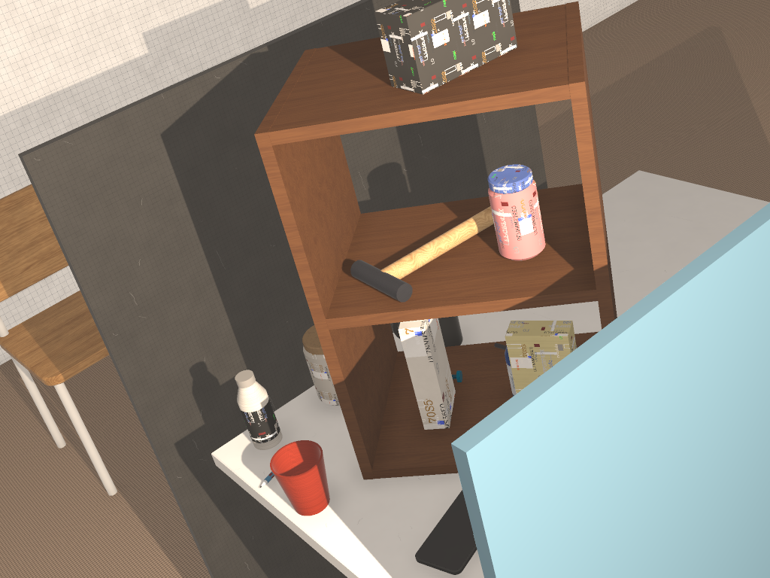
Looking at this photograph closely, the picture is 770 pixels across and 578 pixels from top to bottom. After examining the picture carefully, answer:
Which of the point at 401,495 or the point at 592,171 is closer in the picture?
the point at 592,171

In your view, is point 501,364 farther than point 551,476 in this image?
Yes

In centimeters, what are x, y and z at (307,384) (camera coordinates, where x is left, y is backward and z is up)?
(16.5, -210.2, -20.4)

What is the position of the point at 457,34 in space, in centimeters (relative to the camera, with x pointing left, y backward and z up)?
(-8.7, -117.6, 30.6)

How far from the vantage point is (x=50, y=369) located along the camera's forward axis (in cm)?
280.4

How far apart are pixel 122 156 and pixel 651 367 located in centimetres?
104.6

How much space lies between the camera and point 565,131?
448.7 centimetres

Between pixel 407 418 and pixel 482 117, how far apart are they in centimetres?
89.2

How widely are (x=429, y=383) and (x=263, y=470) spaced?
30.9cm

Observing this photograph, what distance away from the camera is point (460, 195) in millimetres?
2223

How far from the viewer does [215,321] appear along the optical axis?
190.8cm

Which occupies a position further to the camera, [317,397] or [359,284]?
[317,397]

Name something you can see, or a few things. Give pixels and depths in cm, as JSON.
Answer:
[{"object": "cup", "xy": [305, 485], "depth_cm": 139.9}, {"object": "jar", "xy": [516, 212], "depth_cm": 129.4}]

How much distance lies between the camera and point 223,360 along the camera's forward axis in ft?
6.386

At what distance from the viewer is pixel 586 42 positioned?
17.729ft

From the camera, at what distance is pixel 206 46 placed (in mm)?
4047

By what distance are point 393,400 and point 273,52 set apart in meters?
0.693

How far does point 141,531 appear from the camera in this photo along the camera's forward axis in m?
2.830
